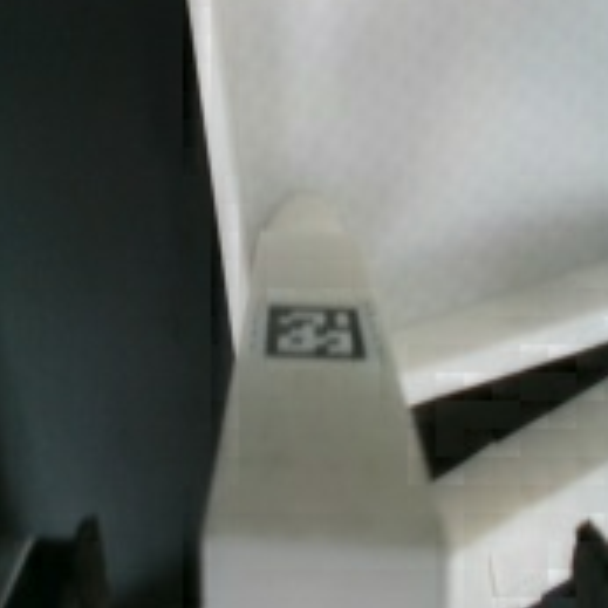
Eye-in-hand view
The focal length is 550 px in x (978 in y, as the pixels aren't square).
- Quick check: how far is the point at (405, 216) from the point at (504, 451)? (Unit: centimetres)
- about 6.5 centimeters
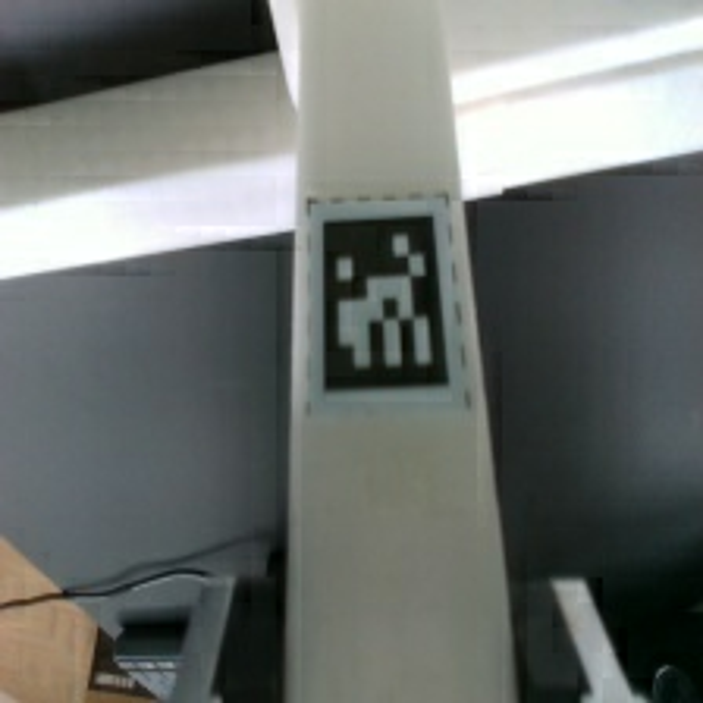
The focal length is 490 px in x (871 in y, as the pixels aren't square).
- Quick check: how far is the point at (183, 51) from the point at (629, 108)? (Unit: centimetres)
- about 14.9 centimeters
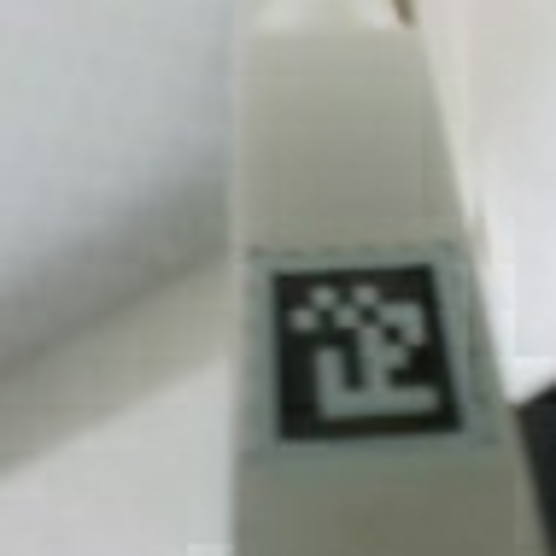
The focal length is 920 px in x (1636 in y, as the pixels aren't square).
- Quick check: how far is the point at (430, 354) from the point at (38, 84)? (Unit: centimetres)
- about 11.1 centimeters
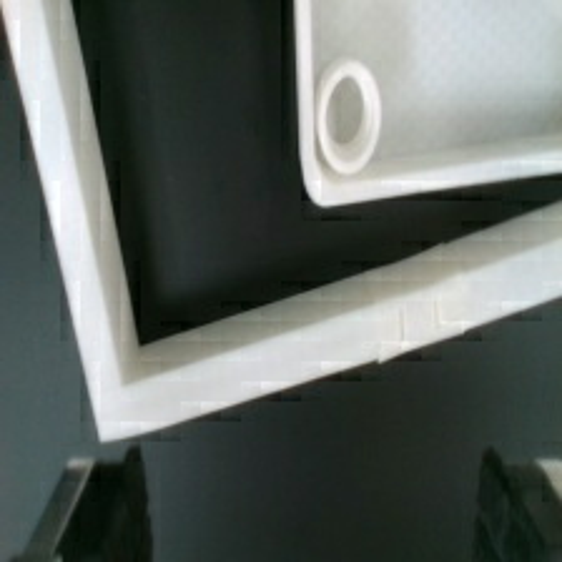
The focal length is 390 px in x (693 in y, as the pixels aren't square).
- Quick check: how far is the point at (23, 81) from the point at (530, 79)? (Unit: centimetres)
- about 27.8 centimeters
